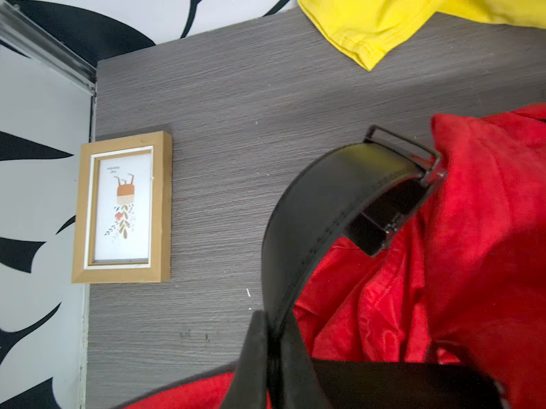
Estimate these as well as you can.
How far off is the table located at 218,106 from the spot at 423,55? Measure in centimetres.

Roughly 28.1 cm

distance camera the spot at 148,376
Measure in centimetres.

Roughly 30.2 cm

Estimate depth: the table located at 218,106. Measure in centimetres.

Roughly 33.7 cm

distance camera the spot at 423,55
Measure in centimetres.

Roughly 29.1 cm

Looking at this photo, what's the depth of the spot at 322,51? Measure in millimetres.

Roughly 318 mm

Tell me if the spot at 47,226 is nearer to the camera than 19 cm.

No

